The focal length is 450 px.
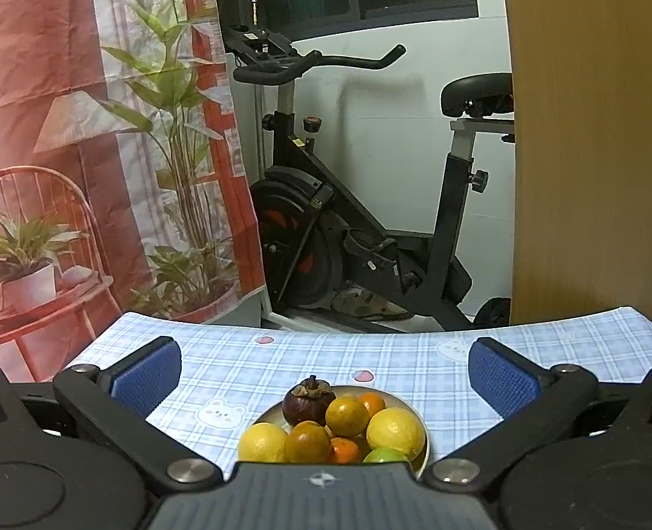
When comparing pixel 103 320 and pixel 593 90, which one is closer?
pixel 593 90

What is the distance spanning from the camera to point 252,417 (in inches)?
20.49

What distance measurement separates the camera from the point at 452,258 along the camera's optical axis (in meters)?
1.155

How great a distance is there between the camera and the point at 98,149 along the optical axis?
96.5cm

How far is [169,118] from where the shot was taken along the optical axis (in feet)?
3.590

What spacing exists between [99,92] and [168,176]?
30.0 centimetres

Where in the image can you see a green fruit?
(387, 454)

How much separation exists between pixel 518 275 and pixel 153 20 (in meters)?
1.044

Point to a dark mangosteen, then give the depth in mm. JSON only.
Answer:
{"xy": [305, 403], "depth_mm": 460}

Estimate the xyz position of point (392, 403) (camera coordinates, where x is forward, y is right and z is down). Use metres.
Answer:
(0.487, 0.074, 0.156)

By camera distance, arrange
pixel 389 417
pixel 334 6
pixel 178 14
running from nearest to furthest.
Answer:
pixel 389 417 → pixel 178 14 → pixel 334 6

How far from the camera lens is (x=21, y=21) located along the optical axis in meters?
0.718

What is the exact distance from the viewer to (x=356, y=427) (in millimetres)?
428

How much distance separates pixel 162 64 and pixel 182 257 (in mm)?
531

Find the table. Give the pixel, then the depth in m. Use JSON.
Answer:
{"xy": [538, 345], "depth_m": 0.560}

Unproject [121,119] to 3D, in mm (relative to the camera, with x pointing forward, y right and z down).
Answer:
(992, -507, -352)

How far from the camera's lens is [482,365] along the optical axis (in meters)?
0.122

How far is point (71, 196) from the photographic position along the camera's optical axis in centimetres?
93.6

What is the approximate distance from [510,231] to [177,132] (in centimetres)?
100.7

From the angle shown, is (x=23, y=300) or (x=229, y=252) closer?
(x=23, y=300)
